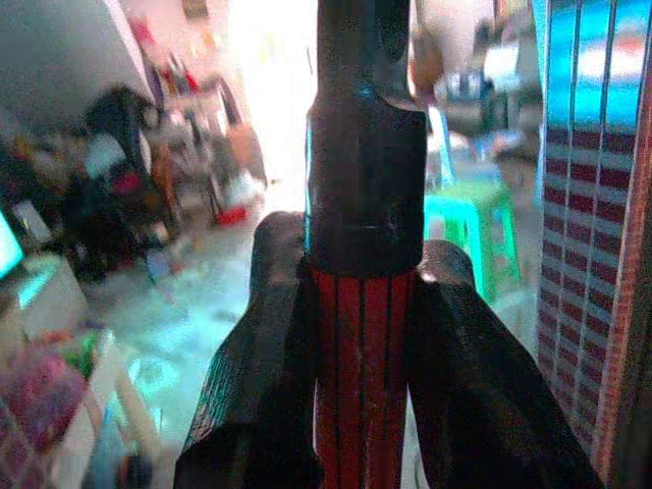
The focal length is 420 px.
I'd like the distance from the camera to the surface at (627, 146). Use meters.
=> 0.521
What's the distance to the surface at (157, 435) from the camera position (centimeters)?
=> 108.6
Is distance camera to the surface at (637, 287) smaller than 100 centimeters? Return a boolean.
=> true
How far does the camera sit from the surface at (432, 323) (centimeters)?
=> 7.2
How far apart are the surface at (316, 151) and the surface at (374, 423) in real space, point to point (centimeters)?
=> 5.7
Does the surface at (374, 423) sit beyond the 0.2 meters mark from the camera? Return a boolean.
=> false
